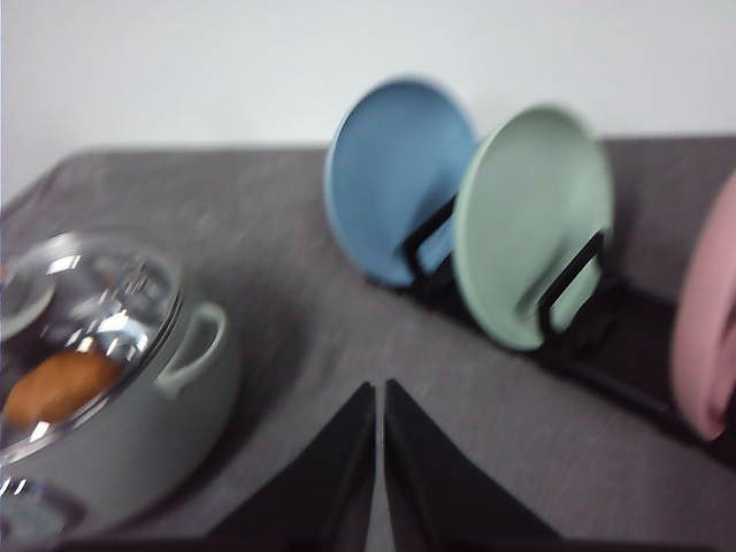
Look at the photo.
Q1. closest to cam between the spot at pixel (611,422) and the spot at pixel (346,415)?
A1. the spot at pixel (346,415)

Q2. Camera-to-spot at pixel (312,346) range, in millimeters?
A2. ~525 mm

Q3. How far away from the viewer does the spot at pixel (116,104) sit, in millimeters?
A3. ~934 mm

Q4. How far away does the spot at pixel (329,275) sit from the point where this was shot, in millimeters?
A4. ~600 mm

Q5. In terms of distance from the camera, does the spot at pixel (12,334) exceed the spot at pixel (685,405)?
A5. yes

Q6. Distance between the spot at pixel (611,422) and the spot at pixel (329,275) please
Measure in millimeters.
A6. ~328 mm

